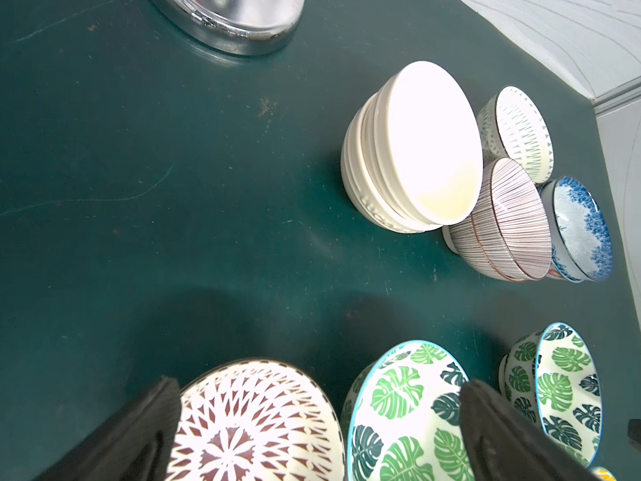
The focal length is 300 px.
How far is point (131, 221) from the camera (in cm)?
18.8
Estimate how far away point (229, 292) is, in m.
0.208
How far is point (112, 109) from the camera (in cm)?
19.5
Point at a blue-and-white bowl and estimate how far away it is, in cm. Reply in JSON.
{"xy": [582, 251], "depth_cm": 35.9}
